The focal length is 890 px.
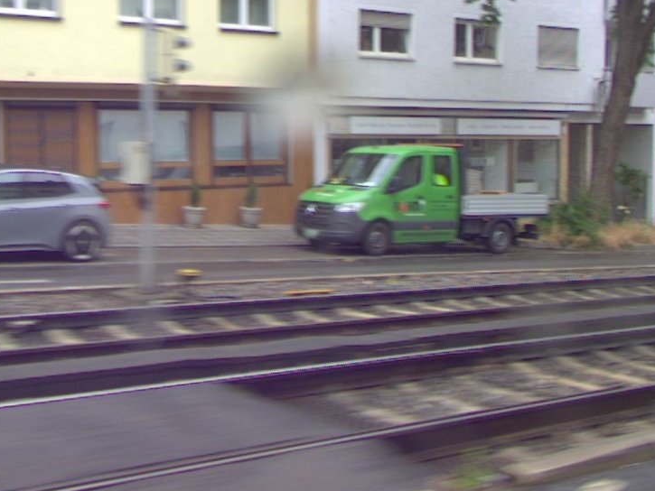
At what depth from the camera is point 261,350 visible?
294 inches

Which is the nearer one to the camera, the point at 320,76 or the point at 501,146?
the point at 320,76

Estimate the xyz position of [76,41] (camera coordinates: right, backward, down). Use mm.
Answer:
(-5579, -19109, -4396)

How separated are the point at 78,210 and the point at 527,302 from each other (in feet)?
24.6

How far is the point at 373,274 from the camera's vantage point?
1337cm

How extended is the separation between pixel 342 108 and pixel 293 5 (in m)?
3.01

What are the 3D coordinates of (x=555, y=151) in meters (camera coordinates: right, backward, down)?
(7.06, -30.74, -2.97)

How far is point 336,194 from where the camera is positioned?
61.4 ft

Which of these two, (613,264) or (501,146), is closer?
(613,264)

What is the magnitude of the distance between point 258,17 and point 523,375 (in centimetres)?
1696

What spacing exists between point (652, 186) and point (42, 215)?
25882 millimetres

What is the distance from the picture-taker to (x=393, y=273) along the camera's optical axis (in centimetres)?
1376

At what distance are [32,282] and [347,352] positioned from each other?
4078 mm

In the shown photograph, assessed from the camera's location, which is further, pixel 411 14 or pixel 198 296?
pixel 411 14

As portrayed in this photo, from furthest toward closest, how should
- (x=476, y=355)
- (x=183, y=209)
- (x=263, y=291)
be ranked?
(x=183, y=209) → (x=263, y=291) → (x=476, y=355)

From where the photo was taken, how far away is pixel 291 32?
23.3m

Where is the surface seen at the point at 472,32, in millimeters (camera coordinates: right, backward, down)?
(4476, -29700, -6533)

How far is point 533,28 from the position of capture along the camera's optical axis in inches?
1142

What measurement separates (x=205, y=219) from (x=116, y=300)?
1203cm

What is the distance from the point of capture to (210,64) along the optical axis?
21.6 metres

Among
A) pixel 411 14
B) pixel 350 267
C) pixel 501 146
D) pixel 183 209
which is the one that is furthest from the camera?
pixel 501 146

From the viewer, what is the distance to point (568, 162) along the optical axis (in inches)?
1419

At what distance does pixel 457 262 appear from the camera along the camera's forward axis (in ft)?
55.2
